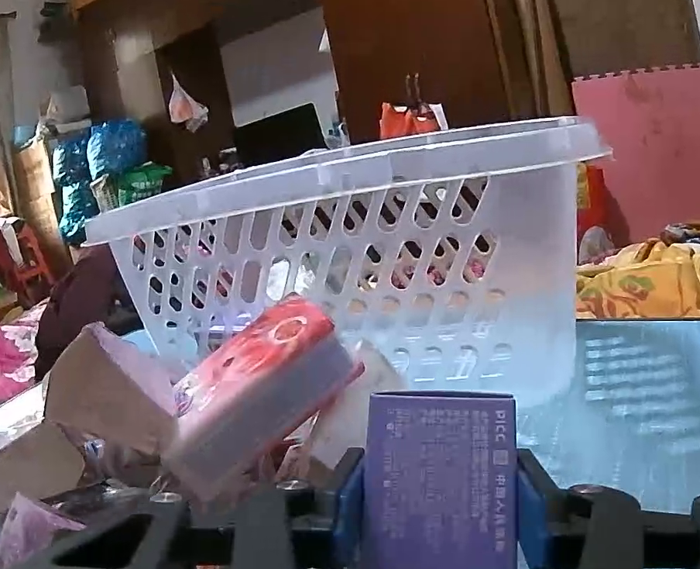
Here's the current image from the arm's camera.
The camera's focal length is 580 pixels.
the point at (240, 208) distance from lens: 25.4 centimeters
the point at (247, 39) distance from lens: 329.3 centimeters
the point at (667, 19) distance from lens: 220.5 centimeters
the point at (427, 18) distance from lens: 228.4 centimeters
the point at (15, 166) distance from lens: 337.3 centimeters
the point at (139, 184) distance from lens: 308.6 centimeters
